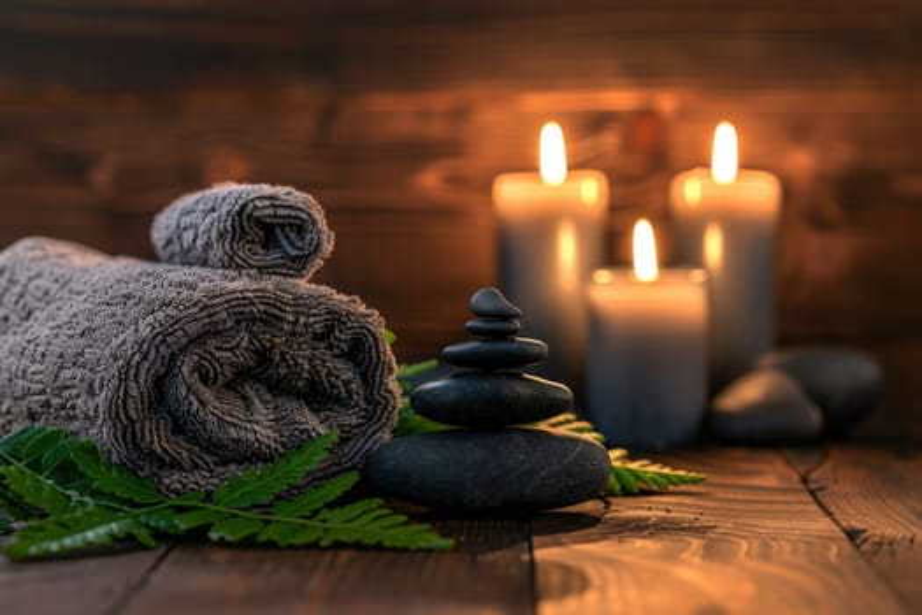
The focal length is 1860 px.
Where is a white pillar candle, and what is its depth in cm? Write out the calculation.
Pixel: (550, 250)
Edge pixels: (547, 127), (561, 380)
Size in pixels = √((561 − 547)² + (380 − 127)²) = 253 px
Real size ≈ 16.0 cm
Depth = focal length × real size ÷ size in pixels = 1860 × 16.0 ÷ 253 = 117.6 cm
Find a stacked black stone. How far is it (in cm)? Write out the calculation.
Pixel: (490, 429)
Edge pixels: (483, 510), (504, 297)
Size in pixels = √((504 − 483)² + (510 − 297)²) = 214 px
Real size ≈ 10.2 cm
Depth = focal length × real size ÷ size in pixels = 1860 × 10.2 ÷ 214 = 88.7 cm
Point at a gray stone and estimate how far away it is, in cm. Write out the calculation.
Pixel: (492, 470)
Edge pixels: (366, 468), (608, 470)
Size in pixels = √((608 − 366)² + (470 − 468)²) = 242 px
Real size ≈ 11.4 cm
Depth = focal length × real size ÷ size in pixels = 1860 × 11.4 ÷ 242 = 87.6 cm
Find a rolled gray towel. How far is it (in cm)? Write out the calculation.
Pixel: (244, 231)
Edge pixels: (151, 227), (332, 234)
Size in pixels = √((332 − 151)² + (234 − 227)²) = 181 px
Real size ≈ 8.9 cm
Depth = focal length × real size ÷ size in pixels = 1860 × 8.9 ÷ 181 = 91.5 cm
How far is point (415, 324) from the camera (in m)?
1.273
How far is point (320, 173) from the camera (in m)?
1.267
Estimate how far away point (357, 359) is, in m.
0.914
